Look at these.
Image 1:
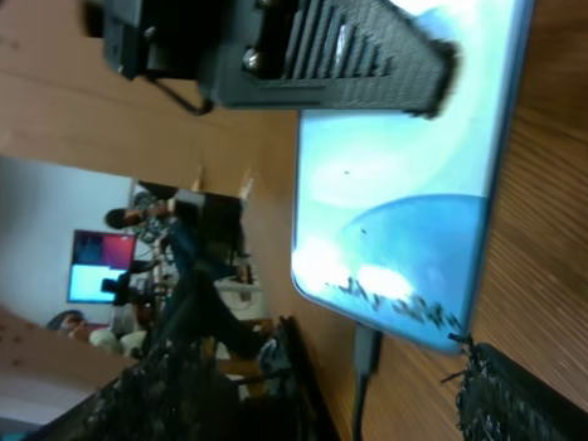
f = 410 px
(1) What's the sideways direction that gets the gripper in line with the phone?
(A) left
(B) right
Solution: B
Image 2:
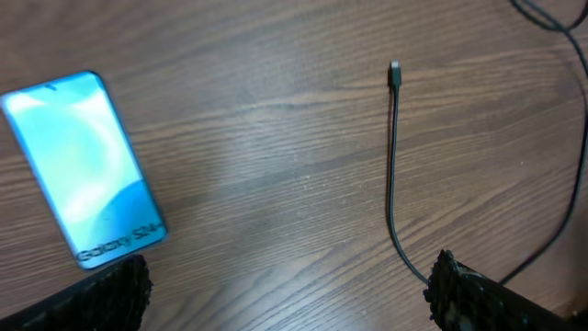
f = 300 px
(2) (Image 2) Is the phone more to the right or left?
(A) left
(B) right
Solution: A
